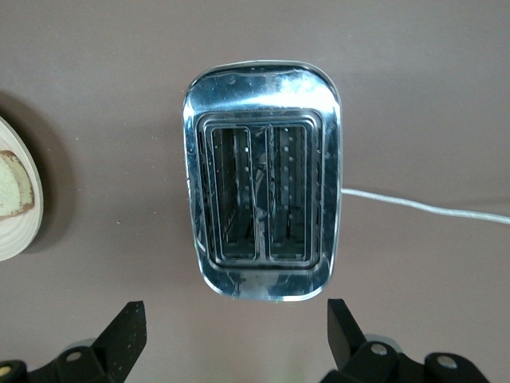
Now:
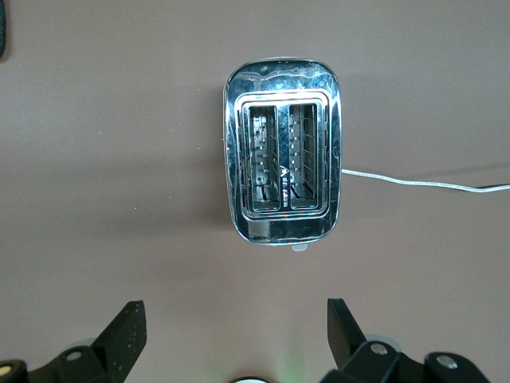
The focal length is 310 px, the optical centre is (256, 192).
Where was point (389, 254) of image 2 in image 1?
[413, 294]
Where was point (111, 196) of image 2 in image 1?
[93, 208]
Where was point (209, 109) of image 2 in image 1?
hidden
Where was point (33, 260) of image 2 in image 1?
[21, 268]
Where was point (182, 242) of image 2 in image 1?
[168, 261]
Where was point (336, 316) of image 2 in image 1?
on the gripper
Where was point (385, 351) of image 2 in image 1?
on the gripper
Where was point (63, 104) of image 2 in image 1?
[36, 107]
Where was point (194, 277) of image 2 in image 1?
[183, 299]
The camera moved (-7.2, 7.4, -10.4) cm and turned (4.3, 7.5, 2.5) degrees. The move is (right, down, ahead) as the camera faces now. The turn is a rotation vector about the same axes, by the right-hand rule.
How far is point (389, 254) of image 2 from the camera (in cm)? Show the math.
Match in image 1: (413, 294)
Lens distortion: small
Without the rotation = (413, 294) rotated by (-4.3, -7.5, -2.5) degrees = (373, 308)
Disparity in y = 308 - 254 = 54 px
Pixels from centre = 308 - 192 = 116 px
Depth = (focal length * move down - pixels from centre * move ahead) / disparity = (310 * 7.4 - 116 * (-10.4)) / 54 = (2294 - (-1206.4)) / 54 = 3500.4 / 54 = 64.8 cm
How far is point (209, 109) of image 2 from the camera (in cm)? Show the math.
Match in image 1: hidden, so can't triangulate
Estimated depth ~ 56.4 cm
